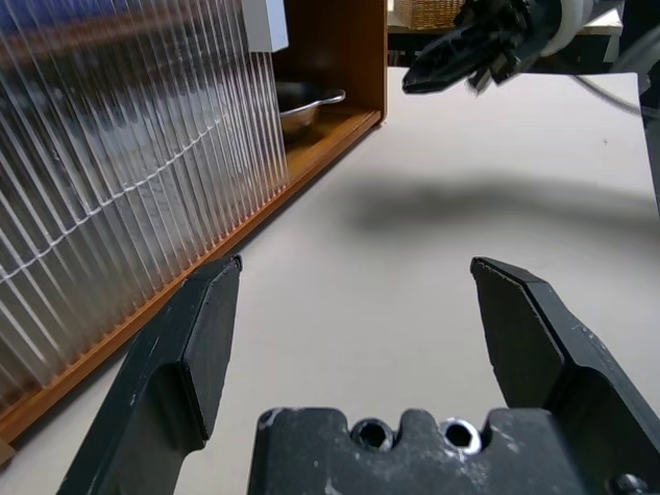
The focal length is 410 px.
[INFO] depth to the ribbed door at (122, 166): 21 cm
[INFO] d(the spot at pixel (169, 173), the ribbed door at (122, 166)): 3 cm
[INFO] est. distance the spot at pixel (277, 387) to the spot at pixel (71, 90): 17 cm
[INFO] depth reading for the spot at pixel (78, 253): 20 cm
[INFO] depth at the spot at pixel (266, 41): 26 cm
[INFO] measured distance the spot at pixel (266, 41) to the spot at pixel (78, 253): 17 cm
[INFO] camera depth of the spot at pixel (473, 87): 33 cm
